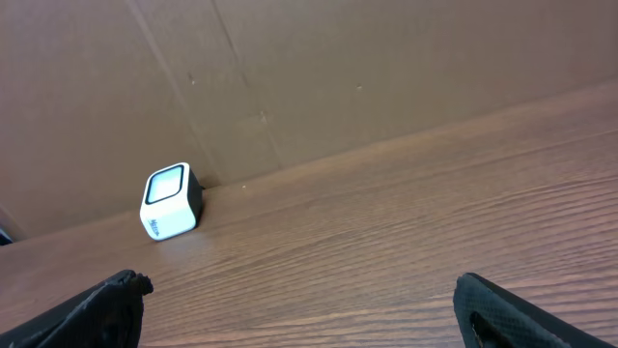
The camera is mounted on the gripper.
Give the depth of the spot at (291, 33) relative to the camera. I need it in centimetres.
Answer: It's 54.1 cm away.
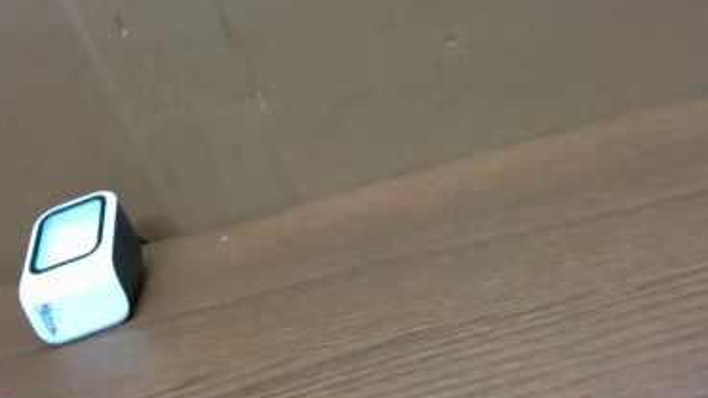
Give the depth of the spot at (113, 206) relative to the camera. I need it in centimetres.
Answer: It's 58.5 cm away.
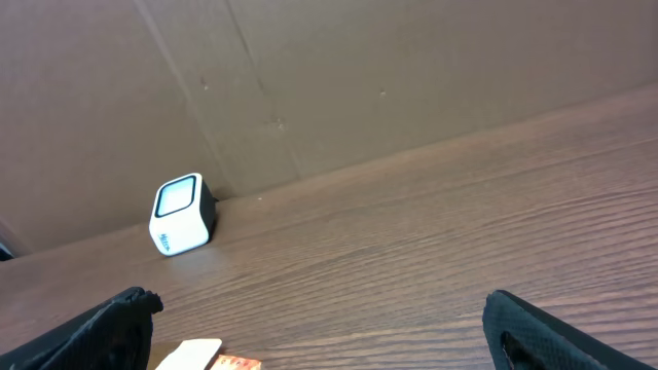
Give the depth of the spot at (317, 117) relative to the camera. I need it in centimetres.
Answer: It's 60.8 cm away.
